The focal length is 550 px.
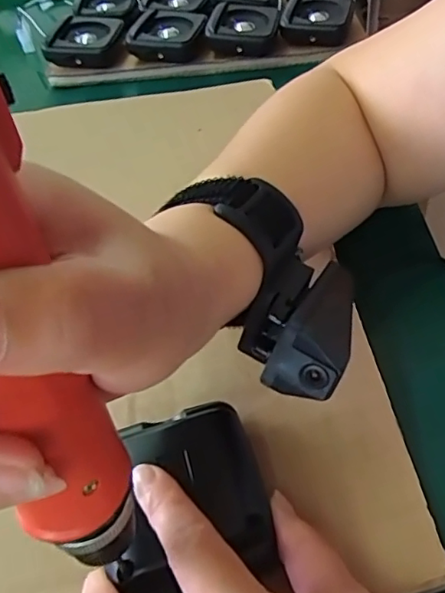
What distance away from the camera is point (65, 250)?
137 millimetres

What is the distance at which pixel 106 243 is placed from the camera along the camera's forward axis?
0.14m

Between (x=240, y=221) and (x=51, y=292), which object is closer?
(x=51, y=292)

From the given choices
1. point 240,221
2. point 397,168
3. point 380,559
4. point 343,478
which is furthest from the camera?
point 397,168

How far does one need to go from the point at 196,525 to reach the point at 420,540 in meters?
0.09

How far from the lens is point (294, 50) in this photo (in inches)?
19.64

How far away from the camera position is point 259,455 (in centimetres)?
26.8

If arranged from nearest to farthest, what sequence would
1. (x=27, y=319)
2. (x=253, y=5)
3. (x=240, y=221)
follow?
(x=27, y=319), (x=240, y=221), (x=253, y=5)

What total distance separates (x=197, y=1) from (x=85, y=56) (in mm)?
138

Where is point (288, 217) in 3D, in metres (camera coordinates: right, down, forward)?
(0.028, -0.034, 0.227)

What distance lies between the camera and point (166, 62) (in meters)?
0.51

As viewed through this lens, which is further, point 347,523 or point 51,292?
point 347,523

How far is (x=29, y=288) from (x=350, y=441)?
197mm

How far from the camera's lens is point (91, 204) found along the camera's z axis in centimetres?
14.5

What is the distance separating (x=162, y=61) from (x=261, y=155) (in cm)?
28.1

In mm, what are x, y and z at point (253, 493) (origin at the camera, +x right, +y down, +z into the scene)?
(15, 87, 259)

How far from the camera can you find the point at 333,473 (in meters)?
0.26

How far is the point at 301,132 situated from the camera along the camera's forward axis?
0.921 feet

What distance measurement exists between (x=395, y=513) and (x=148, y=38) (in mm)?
440

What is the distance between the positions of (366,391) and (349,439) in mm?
25

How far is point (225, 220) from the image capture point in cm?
20.8

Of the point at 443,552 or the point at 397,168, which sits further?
the point at 397,168

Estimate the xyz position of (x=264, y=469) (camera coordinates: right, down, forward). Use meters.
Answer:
(0.020, 0.078, 0.265)
